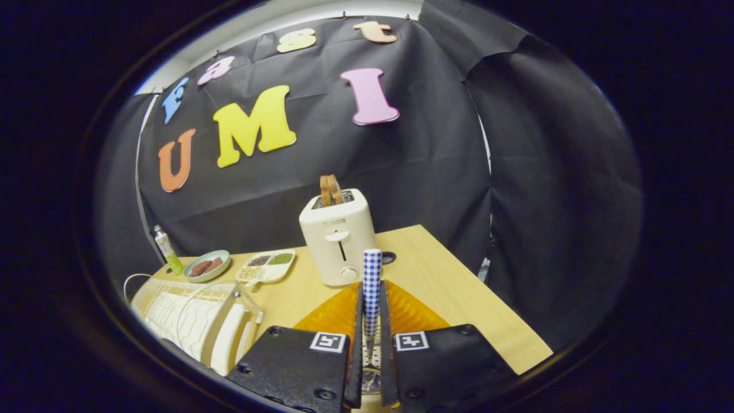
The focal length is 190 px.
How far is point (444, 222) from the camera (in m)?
0.672
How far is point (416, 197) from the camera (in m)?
0.643
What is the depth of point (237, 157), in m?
0.526
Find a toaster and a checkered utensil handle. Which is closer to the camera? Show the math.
Toaster: at (337, 228), depth: about 28.1 cm
Checkered utensil handle: at (373, 254), depth: about 11.9 cm
Compare the depths: 11.9 < 28.1
Closer to the camera: checkered utensil handle
